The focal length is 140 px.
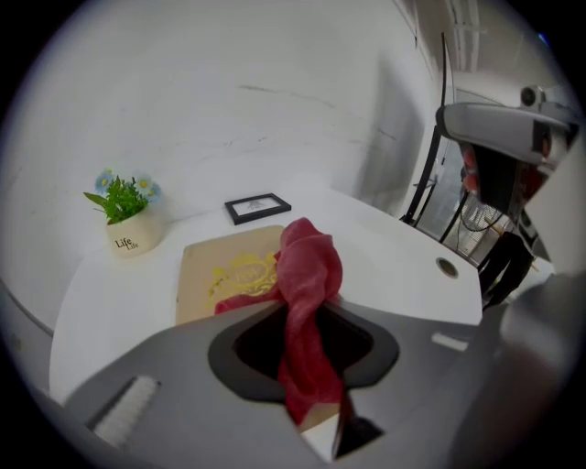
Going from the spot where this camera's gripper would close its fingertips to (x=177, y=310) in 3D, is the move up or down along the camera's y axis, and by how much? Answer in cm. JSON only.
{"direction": "down", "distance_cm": 2.2}

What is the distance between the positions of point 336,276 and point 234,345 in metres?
0.096

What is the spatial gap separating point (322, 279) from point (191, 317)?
0.121 metres

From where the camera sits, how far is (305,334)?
3.64 inches

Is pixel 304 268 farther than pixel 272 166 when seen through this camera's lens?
No

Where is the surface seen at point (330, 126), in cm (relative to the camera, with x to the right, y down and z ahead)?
(13.1, -38.2, 41.6)

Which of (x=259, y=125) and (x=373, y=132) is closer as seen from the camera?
(x=259, y=125)

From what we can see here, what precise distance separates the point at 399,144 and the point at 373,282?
1.163m

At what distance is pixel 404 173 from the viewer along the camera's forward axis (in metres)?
1.118

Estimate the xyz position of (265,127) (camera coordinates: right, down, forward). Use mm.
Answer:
(-76, -280, 311)

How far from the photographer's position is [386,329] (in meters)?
0.054

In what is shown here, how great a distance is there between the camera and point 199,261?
150 millimetres

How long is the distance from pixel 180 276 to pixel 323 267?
0.528ft

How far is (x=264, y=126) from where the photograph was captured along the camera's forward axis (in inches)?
12.10

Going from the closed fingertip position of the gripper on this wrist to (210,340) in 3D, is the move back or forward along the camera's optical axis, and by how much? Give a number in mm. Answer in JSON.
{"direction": "back", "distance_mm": 62}

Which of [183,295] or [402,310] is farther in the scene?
[402,310]

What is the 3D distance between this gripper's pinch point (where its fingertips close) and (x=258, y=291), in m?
0.045

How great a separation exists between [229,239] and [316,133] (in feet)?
1.440

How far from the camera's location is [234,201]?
36.8 centimetres

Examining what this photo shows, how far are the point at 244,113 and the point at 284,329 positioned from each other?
0.418m

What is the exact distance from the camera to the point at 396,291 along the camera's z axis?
0.567ft

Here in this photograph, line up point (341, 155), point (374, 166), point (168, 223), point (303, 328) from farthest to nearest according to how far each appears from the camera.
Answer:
point (374, 166), point (341, 155), point (168, 223), point (303, 328)

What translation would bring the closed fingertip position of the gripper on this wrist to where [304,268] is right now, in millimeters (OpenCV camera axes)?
(0, -23, 3)

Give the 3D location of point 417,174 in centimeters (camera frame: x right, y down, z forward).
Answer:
(173.0, -82.8, 148.3)

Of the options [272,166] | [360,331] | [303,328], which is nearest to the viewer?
[360,331]

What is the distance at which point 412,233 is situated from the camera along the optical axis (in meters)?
0.313

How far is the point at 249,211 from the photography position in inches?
13.22
